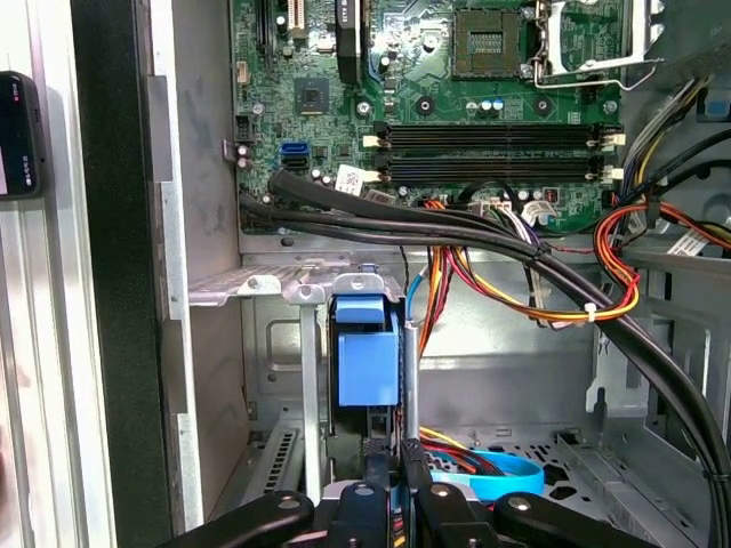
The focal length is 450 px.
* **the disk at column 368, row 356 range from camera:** 159 mm
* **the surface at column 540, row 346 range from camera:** 323 mm
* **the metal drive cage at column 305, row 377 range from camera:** 163 mm
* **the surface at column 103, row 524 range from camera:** 334 mm
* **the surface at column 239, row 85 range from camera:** 282 mm
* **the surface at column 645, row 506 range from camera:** 248 mm
